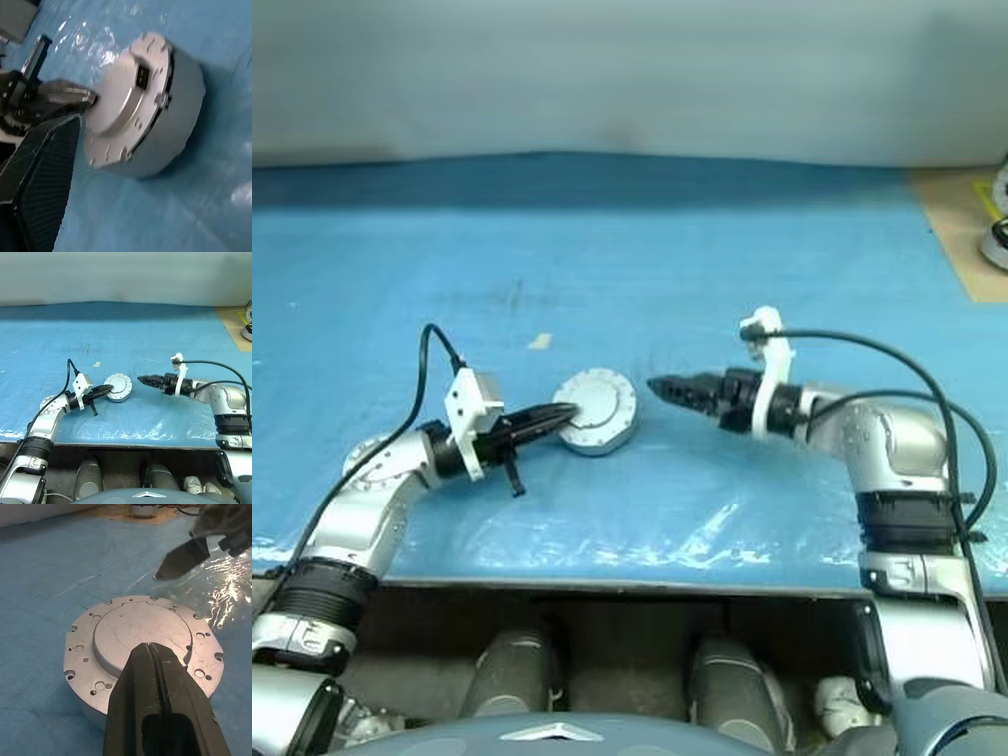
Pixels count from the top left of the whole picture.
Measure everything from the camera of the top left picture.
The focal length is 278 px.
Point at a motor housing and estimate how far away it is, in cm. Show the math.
Position in the image: (176, 109)
Endpoints: (115, 173), (173, 45)
Apparent size = √((173 − 115)² + (173 − 45)²) = 141 px
True size ≈ 8.3 cm
Distance = focal length × true size ÷ apparent size = 278 × 8.3 ÷ 141 = 16.4 cm
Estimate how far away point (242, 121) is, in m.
0.152
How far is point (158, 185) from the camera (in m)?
0.178
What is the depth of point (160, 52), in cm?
16.4
